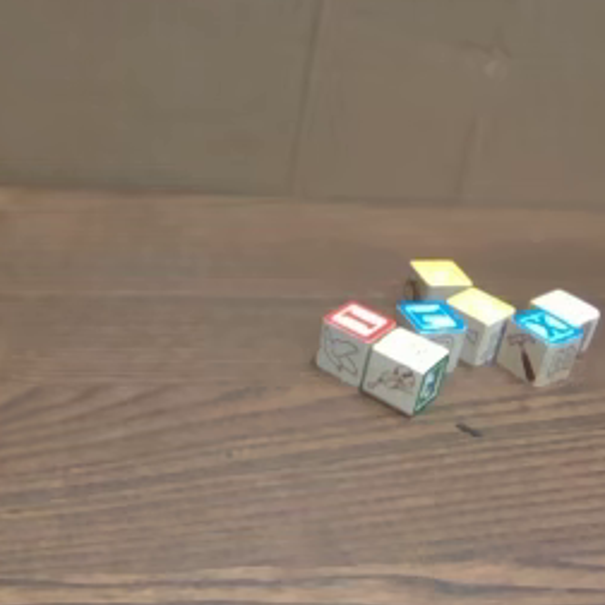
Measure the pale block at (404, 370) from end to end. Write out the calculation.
Actual size ≈ 3.9 cm
Edge pixels: (371, 355), (441, 388)
Size in the image = √((441 − 371)² + (388 − 355)²) = 77 px
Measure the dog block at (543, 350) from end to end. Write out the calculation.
Actual size ≈ 4.0 cm
Edge pixels: (504, 331), (571, 364)
Size in the image = √((571 − 504)² + (364 − 331)²) = 75 px
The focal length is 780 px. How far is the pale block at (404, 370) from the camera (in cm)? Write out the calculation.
Distance = focal length × actual size / size in the image = 780 × 3.9 / 77 = 39.5 cm
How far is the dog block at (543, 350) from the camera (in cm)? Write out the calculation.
Distance = focal length × actual size / size in the image = 780 × 4.0 / 75 = 41.6 cm
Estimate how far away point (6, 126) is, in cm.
59.4
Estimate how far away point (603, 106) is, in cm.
63.7
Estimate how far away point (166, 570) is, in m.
0.303
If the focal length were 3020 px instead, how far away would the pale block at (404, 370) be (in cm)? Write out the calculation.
Distance = focal length × actual size / size in the image = 3020 × 3.9 / 77 = 153.0 cm
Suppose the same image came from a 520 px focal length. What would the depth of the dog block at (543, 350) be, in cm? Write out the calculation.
Distance = focal length × actual size / size in the image = 520 × 4.0 / 75 = 27.7 cm
